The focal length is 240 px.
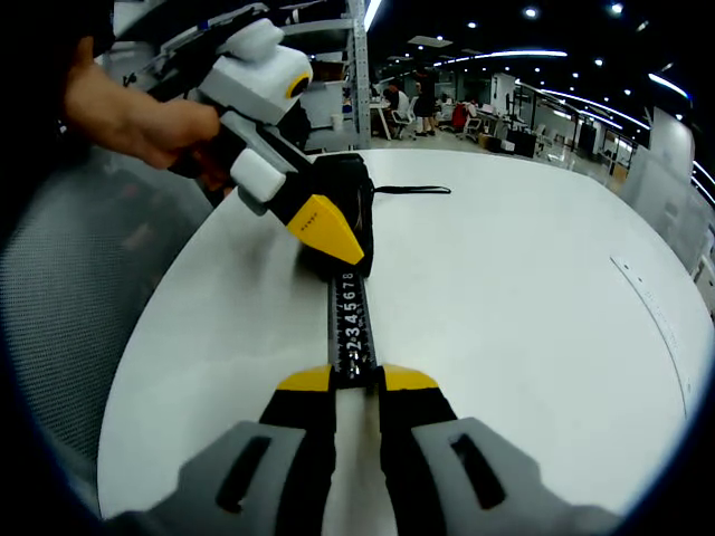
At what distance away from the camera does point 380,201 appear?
0.956 ft

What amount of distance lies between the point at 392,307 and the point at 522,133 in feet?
15.95

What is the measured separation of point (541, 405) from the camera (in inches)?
3.70

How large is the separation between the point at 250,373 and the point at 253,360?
0.033 ft

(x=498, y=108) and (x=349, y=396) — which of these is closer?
(x=349, y=396)

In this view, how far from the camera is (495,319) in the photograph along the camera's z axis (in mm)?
148

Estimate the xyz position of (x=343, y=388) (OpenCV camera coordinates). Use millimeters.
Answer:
(-10, 65, 117)

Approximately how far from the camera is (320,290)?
17.9 cm

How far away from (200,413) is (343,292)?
0.426 ft

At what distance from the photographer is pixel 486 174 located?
1.276 feet

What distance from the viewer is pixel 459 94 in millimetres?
4129

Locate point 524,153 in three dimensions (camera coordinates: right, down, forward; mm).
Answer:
(3093, -2176, 3291)

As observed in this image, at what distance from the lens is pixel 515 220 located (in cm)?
25.5

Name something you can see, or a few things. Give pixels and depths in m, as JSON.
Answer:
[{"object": "blade", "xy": [352, 318], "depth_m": 0.143}, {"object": "case", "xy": [343, 201], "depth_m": 0.159}]

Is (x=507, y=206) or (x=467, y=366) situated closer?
(x=467, y=366)

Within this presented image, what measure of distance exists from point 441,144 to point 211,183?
13.547 ft

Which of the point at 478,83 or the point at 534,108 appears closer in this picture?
the point at 534,108

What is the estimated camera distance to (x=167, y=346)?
5.28 inches
